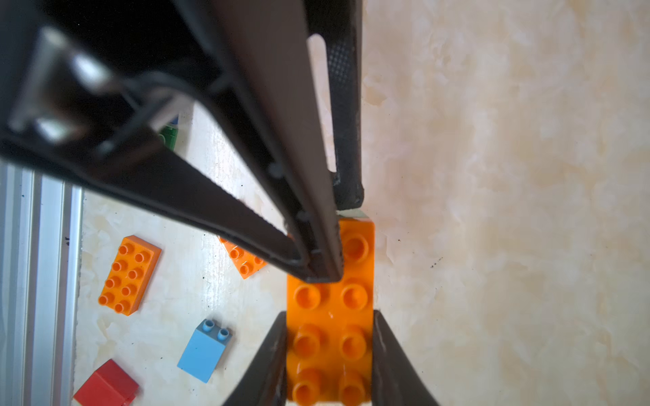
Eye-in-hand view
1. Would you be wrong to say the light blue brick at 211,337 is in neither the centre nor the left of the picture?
Yes.
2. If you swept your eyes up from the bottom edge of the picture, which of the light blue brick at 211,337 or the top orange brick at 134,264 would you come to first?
The light blue brick.
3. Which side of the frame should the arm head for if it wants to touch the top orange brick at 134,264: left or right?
Left.
